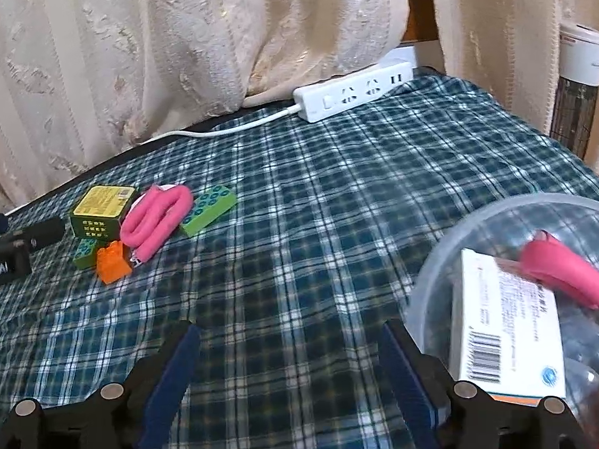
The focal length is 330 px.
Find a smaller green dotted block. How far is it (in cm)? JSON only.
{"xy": [219, 199], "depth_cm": 30.5}
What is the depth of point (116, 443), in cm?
5.4
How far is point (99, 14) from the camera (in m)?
0.341
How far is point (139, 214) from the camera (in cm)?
28.5
